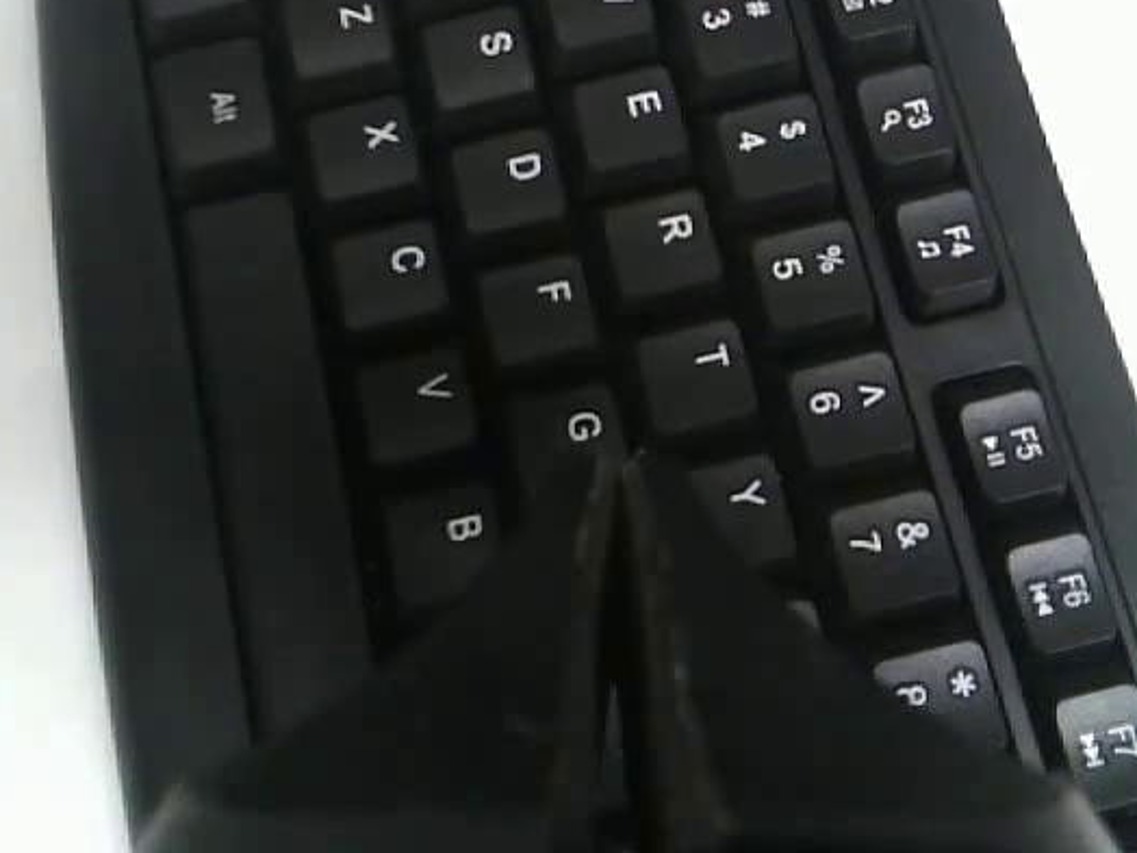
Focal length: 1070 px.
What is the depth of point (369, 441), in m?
0.144
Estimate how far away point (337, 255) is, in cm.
14.9
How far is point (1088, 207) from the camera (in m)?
0.170
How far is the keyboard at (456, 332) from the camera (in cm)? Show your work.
Actual span ≈ 14.6 cm
Endpoints: (66, 332), (1109, 332)
Span in the image = 1109 - 66 = 1043 px
Depth = focal length × actual span / span in the image = 1070 × 14.6 / 1043 = 15.0 cm
